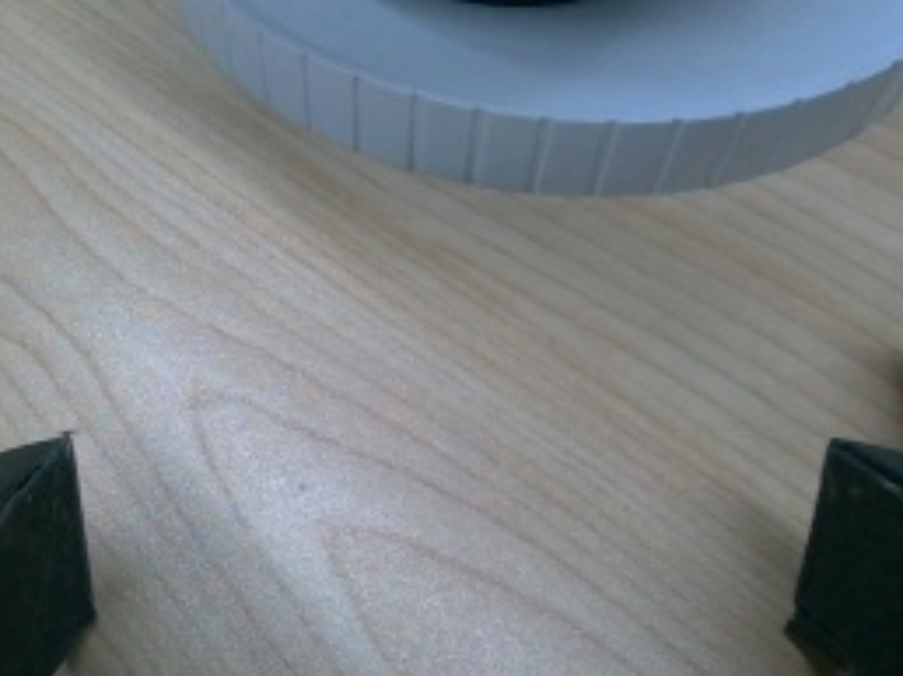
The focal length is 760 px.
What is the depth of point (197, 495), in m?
0.102
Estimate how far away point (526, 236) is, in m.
0.122
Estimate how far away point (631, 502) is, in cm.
10.2
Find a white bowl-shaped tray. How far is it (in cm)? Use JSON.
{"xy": [603, 96], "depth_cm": 11.8}
